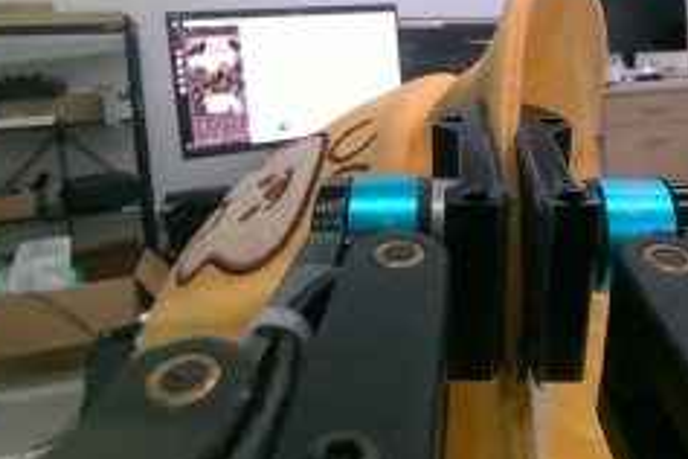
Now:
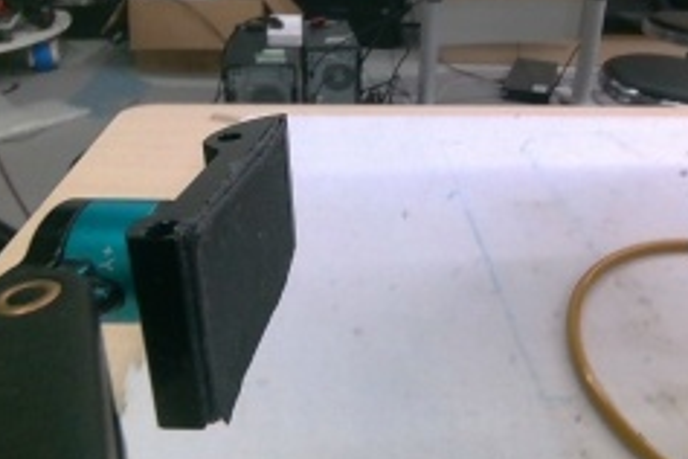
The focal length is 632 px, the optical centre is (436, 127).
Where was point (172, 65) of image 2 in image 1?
[28, 370]
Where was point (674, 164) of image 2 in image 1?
out of view
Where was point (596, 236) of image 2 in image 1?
out of view
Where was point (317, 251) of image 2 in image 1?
out of view
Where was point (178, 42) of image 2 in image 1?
[35, 342]
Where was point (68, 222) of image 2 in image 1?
on the gripper
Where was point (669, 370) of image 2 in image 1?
out of view
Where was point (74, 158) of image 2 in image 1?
out of view
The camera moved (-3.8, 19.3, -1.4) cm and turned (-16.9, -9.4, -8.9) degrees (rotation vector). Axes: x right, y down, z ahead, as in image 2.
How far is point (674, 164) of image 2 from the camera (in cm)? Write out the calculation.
Match in image 1: out of view, so can't triangulate
Depth by eye: about 39.9 cm
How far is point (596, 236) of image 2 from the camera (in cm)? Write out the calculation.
Match in image 1: out of view, so can't triangulate
Depth by eye: about 31.2 cm
